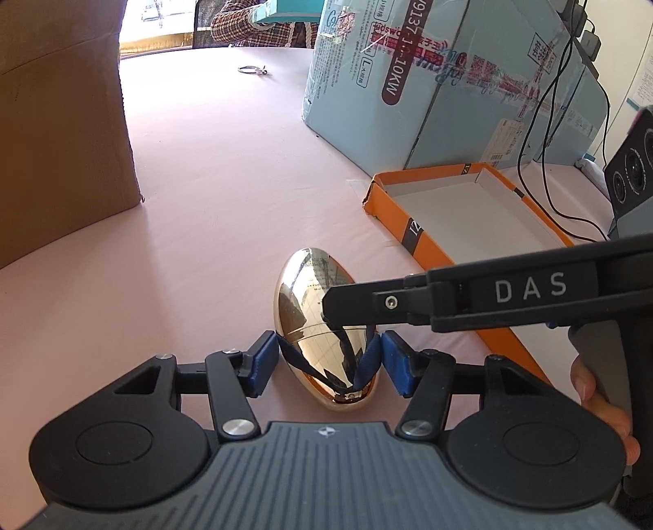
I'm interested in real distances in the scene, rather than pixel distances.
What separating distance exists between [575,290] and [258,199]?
0.235m

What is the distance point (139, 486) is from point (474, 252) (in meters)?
0.298

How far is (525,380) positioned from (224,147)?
0.324 m

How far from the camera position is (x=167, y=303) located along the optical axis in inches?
6.73

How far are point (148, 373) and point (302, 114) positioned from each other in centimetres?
39.3

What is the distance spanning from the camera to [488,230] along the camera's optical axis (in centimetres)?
30.4

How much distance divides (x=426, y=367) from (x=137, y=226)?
8.68 inches

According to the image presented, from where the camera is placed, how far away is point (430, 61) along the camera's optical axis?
0.201 metres

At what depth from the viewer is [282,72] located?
0.527 metres

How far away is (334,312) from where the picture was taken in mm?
128

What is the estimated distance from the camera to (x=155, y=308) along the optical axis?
0.547ft

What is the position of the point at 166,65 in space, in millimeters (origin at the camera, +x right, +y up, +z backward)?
(-346, 431, -485)

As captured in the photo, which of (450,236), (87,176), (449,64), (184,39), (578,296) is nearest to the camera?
(578,296)

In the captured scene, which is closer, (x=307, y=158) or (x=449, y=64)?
(x=449, y=64)

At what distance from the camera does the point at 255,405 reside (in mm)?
146

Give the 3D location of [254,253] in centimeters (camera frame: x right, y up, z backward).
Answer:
(-5.2, 0.8, -21.2)

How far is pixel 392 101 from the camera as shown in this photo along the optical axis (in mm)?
245

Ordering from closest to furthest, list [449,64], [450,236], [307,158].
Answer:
[449,64], [450,236], [307,158]

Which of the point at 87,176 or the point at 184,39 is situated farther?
the point at 184,39

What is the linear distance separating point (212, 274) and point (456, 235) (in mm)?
225

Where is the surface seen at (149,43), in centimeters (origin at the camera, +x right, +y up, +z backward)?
(-94.7, 118.2, -108.3)

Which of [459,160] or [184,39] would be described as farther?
[184,39]

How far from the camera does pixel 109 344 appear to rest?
0.143 metres
